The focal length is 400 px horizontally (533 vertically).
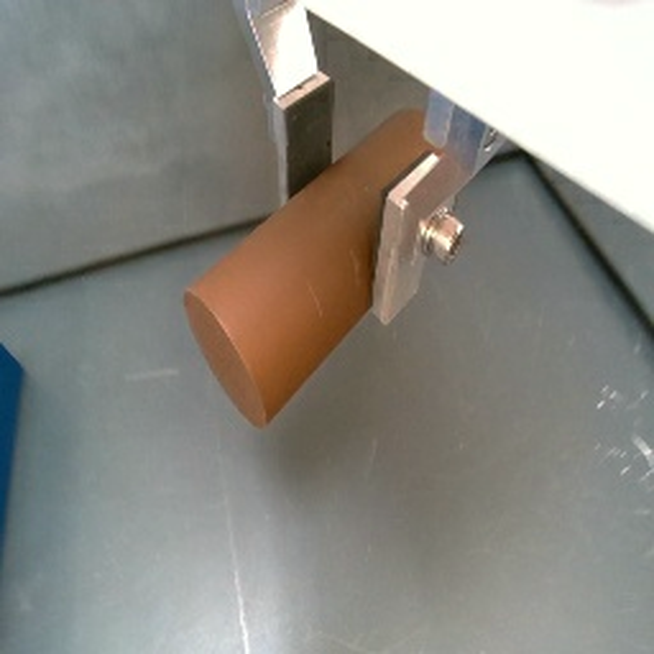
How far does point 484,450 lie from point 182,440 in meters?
0.155

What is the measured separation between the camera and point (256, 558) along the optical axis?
181 millimetres

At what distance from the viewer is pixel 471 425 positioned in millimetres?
210

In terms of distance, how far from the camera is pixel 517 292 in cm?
25.0

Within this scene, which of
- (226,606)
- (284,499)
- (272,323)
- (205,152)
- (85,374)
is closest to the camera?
(272,323)

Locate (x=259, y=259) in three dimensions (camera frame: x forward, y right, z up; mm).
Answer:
(125, -19, 16)

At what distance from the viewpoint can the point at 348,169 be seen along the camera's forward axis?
0.477 feet

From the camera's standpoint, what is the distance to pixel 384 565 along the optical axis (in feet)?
0.589

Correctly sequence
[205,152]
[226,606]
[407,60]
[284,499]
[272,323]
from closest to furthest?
[407,60] → [272,323] → [226,606] → [284,499] → [205,152]

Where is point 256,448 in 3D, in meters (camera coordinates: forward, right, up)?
(0.204, -0.032, -0.045)

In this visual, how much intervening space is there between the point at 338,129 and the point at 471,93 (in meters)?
0.209

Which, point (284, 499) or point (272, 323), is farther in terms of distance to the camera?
point (284, 499)

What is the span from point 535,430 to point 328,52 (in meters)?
0.211

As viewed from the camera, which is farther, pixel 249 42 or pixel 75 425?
pixel 75 425

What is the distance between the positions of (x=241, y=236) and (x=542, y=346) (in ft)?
0.640

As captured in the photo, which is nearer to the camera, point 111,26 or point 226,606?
point 226,606

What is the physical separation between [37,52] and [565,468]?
0.332m

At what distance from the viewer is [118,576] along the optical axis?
0.177m

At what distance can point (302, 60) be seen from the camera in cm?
14.0

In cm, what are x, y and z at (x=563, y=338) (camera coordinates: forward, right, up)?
(23.4, 14.4, -0.4)

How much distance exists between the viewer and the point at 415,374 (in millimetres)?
224

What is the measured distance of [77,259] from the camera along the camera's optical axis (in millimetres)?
248

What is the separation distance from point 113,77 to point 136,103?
0.052 ft
